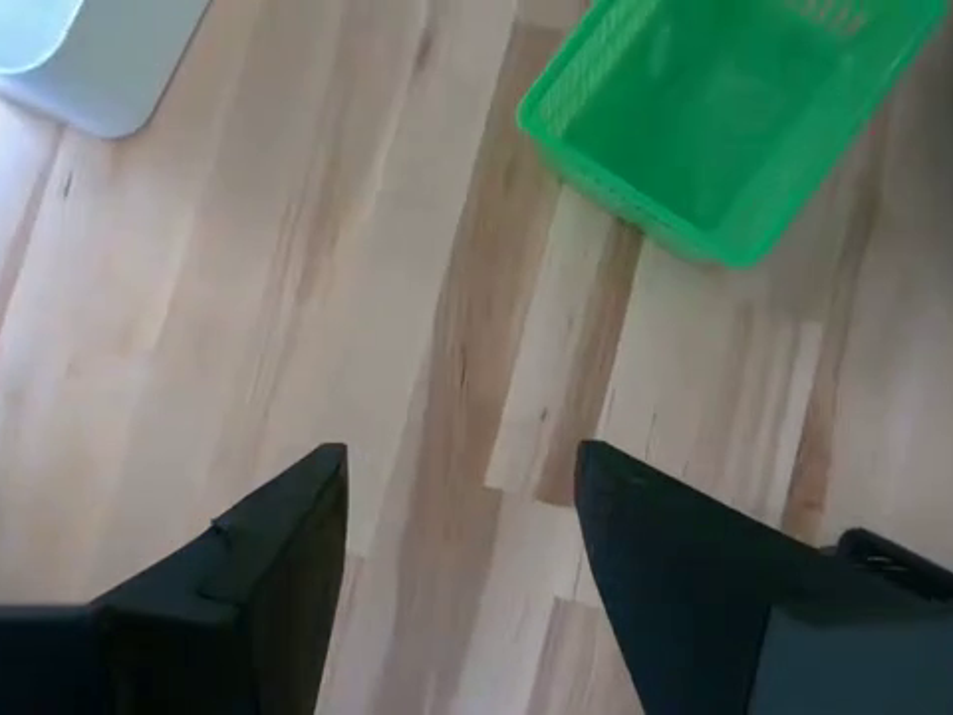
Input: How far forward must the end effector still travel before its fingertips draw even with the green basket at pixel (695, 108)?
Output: Approximately 23.8 centimeters
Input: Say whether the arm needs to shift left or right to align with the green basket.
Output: Right
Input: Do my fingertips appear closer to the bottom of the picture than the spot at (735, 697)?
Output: No
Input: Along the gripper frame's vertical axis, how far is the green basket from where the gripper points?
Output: 6.6 centimeters up
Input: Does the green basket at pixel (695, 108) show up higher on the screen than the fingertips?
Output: Yes
